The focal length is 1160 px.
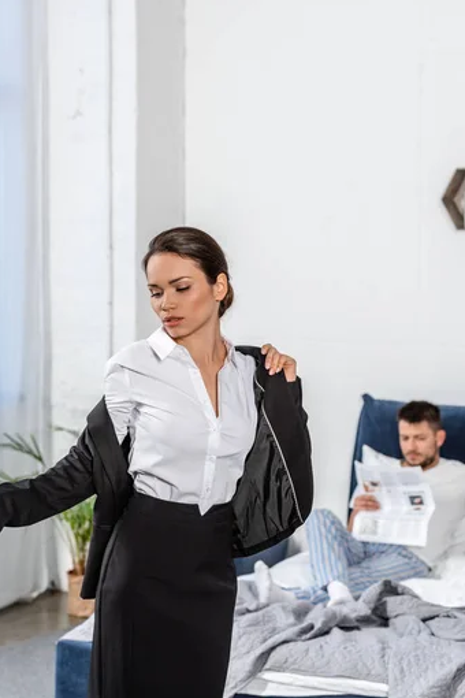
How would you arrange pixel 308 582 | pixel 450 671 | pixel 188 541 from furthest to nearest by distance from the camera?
pixel 308 582, pixel 450 671, pixel 188 541

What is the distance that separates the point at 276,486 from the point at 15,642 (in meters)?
2.04

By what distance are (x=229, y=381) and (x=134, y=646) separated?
54 cm

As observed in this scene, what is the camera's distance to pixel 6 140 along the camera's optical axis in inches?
171

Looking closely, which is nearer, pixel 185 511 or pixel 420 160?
pixel 185 511

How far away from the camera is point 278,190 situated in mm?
4595

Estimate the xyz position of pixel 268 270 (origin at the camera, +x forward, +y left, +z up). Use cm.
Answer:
(463, -14, 31)

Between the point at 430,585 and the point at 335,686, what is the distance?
76 cm

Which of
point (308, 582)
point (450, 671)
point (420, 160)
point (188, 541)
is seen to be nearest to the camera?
point (188, 541)

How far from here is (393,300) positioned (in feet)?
14.5

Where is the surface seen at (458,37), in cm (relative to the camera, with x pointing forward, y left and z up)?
(424, -83, 114)

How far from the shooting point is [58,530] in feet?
15.4

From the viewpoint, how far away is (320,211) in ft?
14.8

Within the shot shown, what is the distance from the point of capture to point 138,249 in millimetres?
4514

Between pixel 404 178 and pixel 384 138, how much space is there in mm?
170

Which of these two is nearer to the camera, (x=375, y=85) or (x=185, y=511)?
(x=185, y=511)

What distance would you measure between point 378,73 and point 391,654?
93.4 inches

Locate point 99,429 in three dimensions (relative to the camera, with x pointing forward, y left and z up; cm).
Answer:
(218, 25, -15)

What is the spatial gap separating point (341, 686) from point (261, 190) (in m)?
2.32

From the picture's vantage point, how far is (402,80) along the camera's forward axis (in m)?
4.35

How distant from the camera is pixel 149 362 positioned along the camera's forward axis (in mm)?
2228

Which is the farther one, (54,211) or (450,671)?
(54,211)

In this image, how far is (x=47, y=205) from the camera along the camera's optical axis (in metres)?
4.61
